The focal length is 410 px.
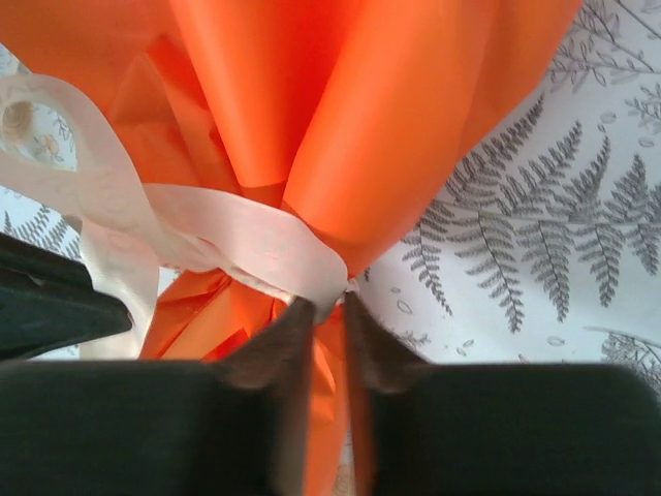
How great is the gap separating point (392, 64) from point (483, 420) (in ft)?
0.32

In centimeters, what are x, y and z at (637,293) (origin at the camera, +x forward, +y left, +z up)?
(16.4, -12.5, -1.9)

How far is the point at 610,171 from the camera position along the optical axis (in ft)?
0.53

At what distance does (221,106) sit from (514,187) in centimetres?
12.5

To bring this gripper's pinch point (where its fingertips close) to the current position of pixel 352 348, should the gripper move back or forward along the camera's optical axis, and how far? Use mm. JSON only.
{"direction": "back", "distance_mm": 56}

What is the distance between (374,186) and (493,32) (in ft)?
0.18

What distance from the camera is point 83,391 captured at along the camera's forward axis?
0.109 feet

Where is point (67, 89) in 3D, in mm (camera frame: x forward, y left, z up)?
(179, 118, 70)

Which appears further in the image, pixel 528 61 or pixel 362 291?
pixel 362 291

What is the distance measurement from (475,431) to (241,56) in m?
0.13

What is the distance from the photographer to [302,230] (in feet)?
0.46

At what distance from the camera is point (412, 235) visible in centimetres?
19.4

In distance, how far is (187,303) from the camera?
0.595ft

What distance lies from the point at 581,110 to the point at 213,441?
184 mm

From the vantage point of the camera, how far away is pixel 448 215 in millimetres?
187

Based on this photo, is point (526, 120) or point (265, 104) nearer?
point (265, 104)

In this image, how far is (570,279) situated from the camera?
0.17m

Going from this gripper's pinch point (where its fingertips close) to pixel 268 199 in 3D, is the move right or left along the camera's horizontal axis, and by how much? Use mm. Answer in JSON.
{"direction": "left", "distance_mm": 22}

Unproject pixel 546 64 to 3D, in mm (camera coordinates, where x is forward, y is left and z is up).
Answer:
(130, -69, 59)

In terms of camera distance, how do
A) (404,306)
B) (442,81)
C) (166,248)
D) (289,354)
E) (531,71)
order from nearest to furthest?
(289,354) < (442,81) < (531,71) < (166,248) < (404,306)

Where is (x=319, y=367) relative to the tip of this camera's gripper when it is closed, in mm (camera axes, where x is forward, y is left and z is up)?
(16, 4, -30)

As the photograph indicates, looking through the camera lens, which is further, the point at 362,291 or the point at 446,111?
the point at 362,291

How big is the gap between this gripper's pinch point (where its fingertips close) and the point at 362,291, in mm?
60

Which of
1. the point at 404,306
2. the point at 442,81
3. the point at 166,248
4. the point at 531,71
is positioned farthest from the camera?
the point at 404,306

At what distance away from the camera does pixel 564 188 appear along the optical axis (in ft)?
0.56

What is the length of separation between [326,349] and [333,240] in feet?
0.17

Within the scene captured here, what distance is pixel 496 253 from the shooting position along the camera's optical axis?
0.18 m
